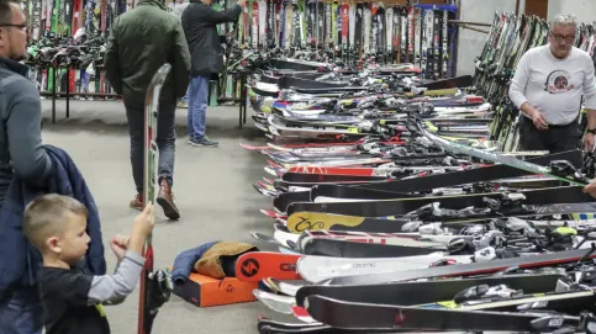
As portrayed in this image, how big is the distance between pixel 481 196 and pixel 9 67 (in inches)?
88.5

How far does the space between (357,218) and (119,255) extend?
165cm

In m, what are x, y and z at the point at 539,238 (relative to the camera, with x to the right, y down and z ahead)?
(0.89, 0.26, 3.76)

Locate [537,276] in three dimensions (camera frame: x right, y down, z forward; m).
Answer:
(0.76, 0.35, 3.24)

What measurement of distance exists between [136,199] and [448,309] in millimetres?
4992

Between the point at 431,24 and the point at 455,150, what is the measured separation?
9.15 meters

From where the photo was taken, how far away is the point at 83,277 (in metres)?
2.71

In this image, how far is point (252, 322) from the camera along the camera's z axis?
16.9 feet

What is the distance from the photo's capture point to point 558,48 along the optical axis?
6.34 meters

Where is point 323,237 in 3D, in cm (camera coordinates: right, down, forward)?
(10, 27, 395)

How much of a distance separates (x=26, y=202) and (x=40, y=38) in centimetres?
1188

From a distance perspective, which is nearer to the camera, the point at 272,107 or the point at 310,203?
the point at 310,203

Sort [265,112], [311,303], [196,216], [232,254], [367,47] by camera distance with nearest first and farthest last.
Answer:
[311,303], [232,254], [196,216], [265,112], [367,47]

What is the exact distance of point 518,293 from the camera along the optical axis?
317cm

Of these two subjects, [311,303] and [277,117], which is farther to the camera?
[277,117]

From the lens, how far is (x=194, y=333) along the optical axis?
195 inches

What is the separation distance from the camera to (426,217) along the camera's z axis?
4.40m

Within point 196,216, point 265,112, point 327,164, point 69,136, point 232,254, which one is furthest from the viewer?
point 69,136

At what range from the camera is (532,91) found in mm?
6495

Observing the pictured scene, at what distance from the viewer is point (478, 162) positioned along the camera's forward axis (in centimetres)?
583

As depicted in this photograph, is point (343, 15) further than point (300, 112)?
Yes

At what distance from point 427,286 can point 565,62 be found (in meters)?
3.57

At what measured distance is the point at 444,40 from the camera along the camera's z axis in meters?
14.8
